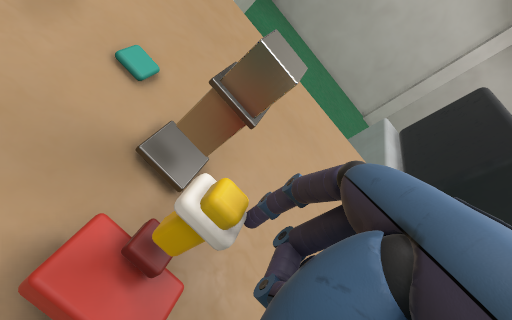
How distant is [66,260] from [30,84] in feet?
0.688

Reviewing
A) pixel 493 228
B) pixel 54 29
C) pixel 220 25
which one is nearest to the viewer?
pixel 493 228

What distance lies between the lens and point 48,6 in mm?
379

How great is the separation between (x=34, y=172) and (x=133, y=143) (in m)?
0.111

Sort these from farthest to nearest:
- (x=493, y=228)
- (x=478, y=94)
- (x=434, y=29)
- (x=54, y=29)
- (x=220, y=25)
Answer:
(x=434, y=29), (x=478, y=94), (x=220, y=25), (x=54, y=29), (x=493, y=228)

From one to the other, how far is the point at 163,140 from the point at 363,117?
3923mm

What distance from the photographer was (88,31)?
1.329ft

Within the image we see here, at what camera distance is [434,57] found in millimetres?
3393

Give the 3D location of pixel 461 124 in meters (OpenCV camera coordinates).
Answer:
(1.294, -0.223, 1.896)

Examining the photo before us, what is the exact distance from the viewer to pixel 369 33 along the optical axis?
11.407 ft

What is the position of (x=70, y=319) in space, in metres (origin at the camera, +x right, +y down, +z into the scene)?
(-0.127, 0.109, 0.207)

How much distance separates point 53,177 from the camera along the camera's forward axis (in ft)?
0.952

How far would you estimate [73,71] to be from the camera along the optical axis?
1.182 ft

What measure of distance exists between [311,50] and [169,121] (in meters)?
3.695

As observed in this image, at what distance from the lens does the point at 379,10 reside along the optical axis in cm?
332.8

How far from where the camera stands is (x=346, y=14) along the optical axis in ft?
11.323

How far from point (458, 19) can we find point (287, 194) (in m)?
3.919

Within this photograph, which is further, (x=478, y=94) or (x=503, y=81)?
(x=503, y=81)

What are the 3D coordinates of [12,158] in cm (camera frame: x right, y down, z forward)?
(-22.1, -0.1, 27.4)

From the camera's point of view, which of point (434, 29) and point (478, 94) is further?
point (434, 29)

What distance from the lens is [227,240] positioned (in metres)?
0.186

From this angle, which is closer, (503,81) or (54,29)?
(54,29)

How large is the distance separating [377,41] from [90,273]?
3896mm
